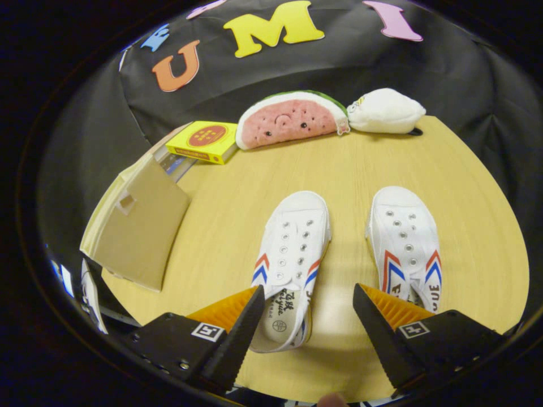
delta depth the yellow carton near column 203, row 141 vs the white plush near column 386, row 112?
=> 228mm more distance.
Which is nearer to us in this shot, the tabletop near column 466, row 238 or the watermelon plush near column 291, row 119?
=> The tabletop, by the look of it.
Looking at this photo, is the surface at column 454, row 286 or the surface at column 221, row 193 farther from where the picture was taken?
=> The surface at column 221, row 193 is the more distant one.
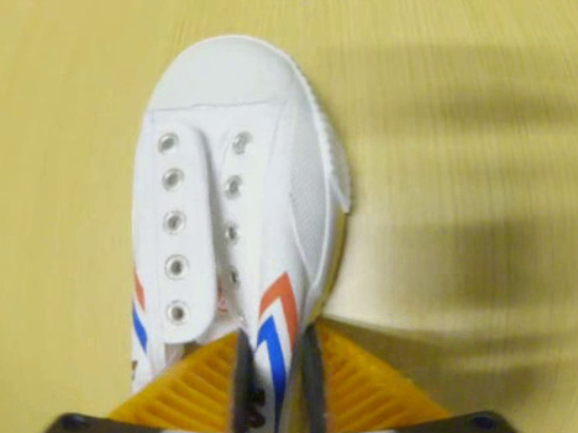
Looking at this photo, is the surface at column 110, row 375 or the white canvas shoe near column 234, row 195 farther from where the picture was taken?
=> The surface at column 110, row 375 is the more distant one.
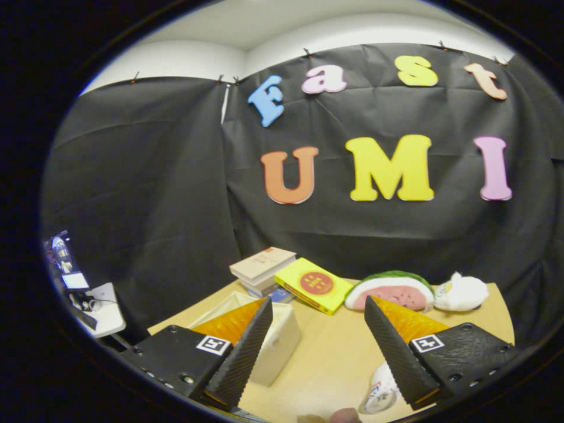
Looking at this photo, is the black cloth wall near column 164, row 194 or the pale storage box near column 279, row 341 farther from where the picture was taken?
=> The black cloth wall is the more distant one.
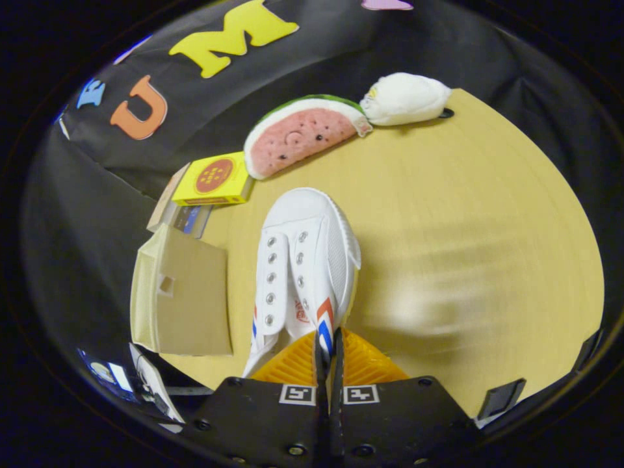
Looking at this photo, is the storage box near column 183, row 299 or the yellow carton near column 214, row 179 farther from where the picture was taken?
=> The yellow carton is the more distant one.
